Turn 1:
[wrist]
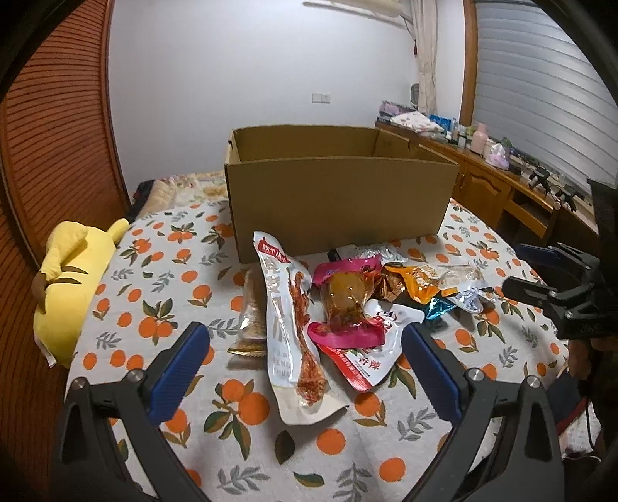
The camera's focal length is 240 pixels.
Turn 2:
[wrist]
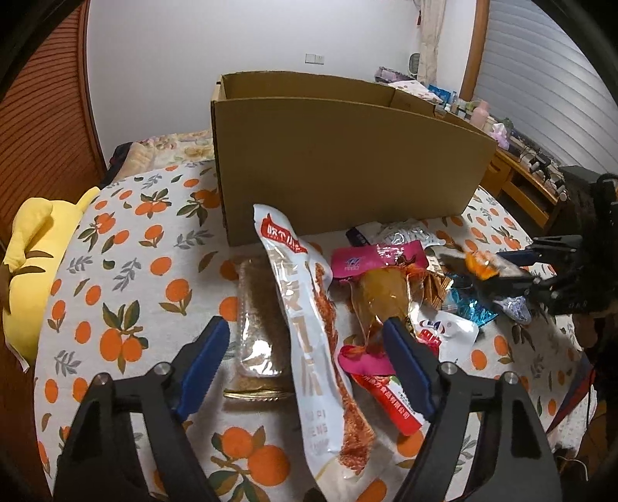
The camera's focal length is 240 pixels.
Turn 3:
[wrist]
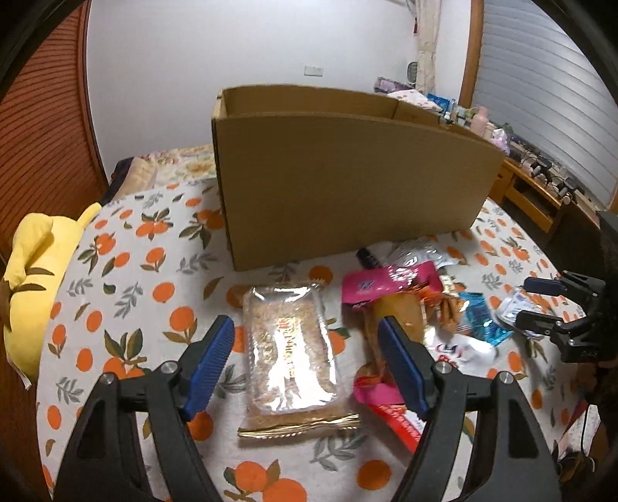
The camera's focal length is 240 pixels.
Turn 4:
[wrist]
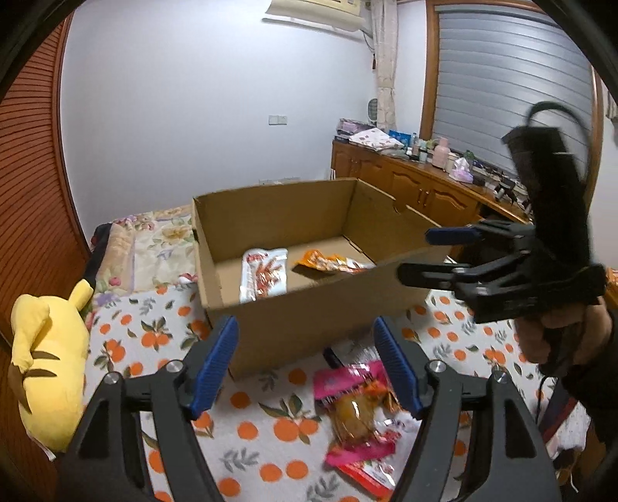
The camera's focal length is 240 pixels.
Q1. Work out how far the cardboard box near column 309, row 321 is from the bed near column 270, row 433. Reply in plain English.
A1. The cardboard box near column 309, row 321 and the bed near column 270, row 433 are 12 cm apart.

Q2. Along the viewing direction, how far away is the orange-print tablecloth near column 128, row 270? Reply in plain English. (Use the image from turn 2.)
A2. The camera sees the orange-print tablecloth near column 128, row 270 at a depth of 17 cm.

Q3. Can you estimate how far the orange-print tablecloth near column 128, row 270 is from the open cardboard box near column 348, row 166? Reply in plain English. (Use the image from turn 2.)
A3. The orange-print tablecloth near column 128, row 270 lies at a distance from the open cardboard box near column 348, row 166 of about 21 cm.

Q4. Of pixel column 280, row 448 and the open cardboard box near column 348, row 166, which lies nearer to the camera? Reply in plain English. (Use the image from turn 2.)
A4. Pixel column 280, row 448 and the open cardboard box near column 348, row 166 differ in depth, and the closer of them is pixel column 280, row 448.

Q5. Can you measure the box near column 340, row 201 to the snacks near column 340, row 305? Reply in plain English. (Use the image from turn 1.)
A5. The 3D distance between the box near column 340, row 201 and the snacks near column 340, row 305 comes to 12 cm.

